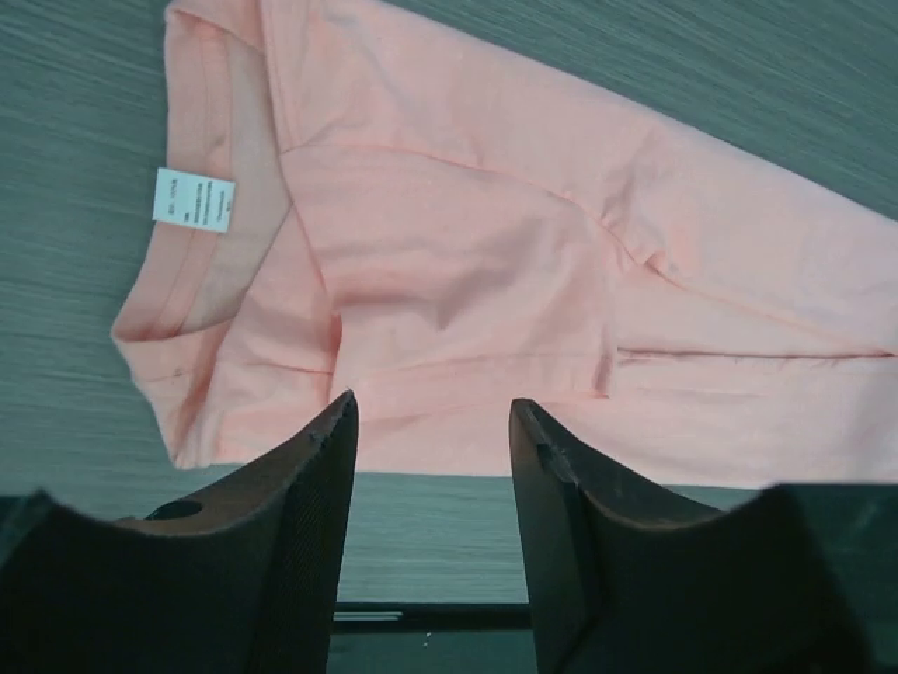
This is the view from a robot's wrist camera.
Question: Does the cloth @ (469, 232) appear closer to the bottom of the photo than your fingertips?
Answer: No.

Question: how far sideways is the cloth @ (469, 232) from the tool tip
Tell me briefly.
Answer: Looks like 0.016 metres to the right.

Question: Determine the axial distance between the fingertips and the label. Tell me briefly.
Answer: About 0.139 metres, forward only.

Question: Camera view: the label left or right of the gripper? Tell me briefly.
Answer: I'm going with left.

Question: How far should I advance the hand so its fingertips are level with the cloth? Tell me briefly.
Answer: About 0.172 metres along the axis.

